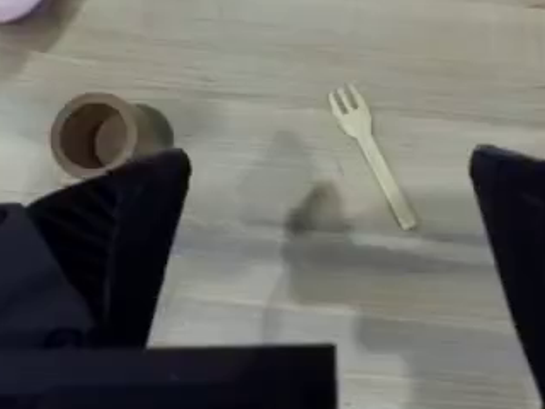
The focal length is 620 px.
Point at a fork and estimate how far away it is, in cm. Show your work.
Pixel: (372, 154)
Edges: (338, 89), (416, 225)
Apparent span = sqrt((416 - 338)**2 + (225 - 89)**2) = 157 px
True span ~ 11.3 cm
Depth = focal length * true span / apparent span = 620 * 11.3 / 157 = 44.6 cm
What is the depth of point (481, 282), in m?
0.438
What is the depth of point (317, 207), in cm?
44.9
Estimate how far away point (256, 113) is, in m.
0.461
